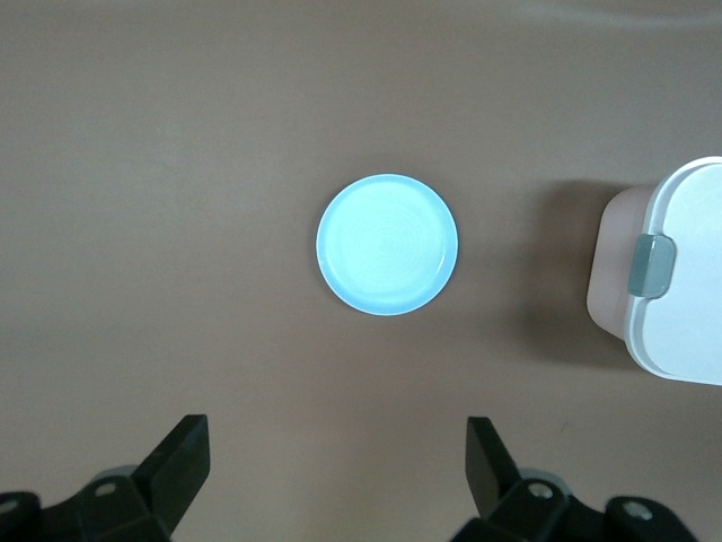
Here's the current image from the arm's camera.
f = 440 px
From the image, the width of the blue plate at [386, 244] is estimated at 7.4 in.
Between the blue plate at [386, 244] and the box at [677, 328], the one more in the foreground is the box.
